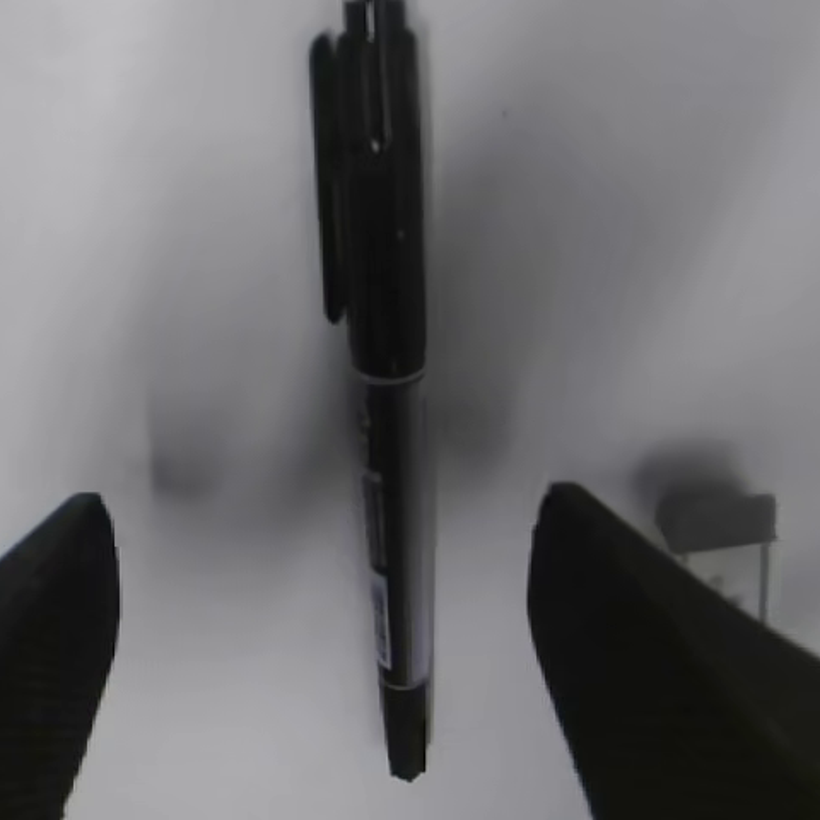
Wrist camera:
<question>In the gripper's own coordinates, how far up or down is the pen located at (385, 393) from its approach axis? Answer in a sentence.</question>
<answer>According to the wrist camera, the pen located at (385, 393) sits relative to the claw's center line at 0.022 m up.</answer>
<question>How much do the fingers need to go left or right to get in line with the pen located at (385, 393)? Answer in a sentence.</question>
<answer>The lateral offset of the pen located at (385, 393) from the gripper fingertips is 0.008 m right.</answer>
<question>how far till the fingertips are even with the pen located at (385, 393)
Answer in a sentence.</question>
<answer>Along where the gripper points, the separation between its tips and the pen located at (385, 393) is 0.007 m.</answer>
